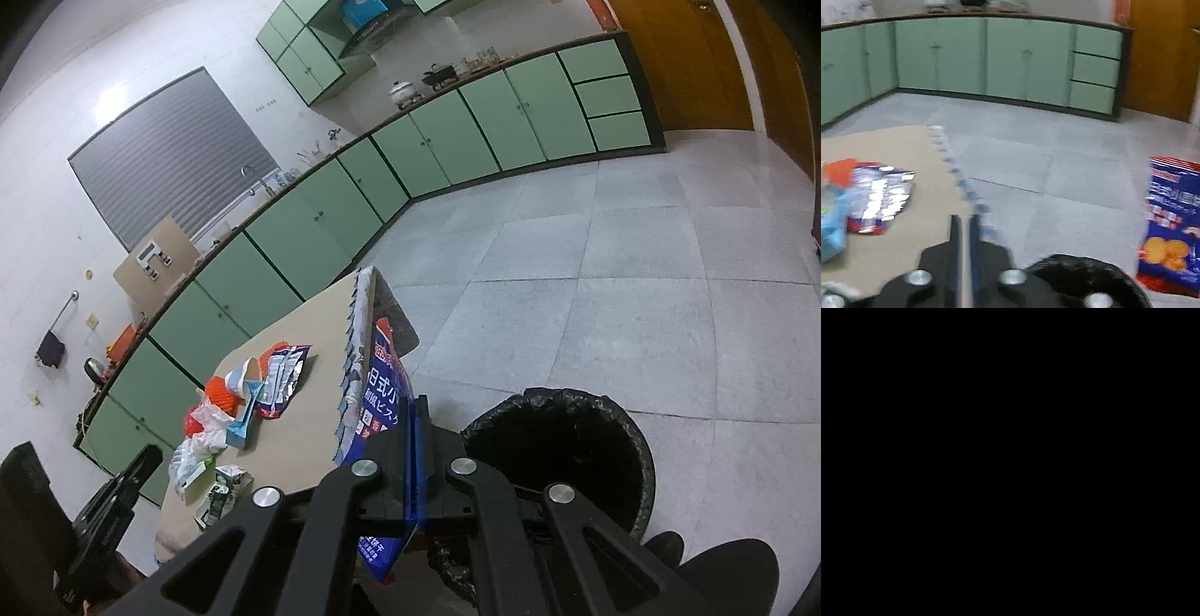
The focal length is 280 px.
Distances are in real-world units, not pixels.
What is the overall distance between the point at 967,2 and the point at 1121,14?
136.7 cm

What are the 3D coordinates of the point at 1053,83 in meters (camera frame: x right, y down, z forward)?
(0.363, -0.565, 2.187)

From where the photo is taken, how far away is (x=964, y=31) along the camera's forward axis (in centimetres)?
215.9

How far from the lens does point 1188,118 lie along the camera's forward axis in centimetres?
248.1

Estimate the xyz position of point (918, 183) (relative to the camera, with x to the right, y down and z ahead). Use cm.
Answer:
(-14.6, 4.6, 42.3)

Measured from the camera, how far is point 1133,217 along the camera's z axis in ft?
3.819

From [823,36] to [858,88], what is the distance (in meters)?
0.587

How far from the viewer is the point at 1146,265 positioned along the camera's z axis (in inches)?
7.68

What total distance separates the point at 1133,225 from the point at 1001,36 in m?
1.704

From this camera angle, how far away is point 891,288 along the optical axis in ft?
0.231

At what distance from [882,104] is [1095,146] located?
184.6 cm

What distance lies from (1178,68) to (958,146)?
227.4 cm

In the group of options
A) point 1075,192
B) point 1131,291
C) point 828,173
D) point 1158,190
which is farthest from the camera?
point 1075,192

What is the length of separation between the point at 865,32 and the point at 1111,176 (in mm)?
2143

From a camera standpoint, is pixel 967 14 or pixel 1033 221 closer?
pixel 1033 221

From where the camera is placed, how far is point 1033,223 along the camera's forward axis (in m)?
1.099

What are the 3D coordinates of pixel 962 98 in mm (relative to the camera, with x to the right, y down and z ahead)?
(-435, -507, 2480)

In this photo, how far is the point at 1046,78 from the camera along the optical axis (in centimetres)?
218.0

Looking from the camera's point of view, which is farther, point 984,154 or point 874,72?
point 874,72

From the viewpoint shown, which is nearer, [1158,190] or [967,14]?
[1158,190]

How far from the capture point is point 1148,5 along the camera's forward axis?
2119mm

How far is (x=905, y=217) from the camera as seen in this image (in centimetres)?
35.0

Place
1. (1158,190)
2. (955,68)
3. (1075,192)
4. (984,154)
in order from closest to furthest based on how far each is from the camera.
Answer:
(1158,190)
(1075,192)
(984,154)
(955,68)
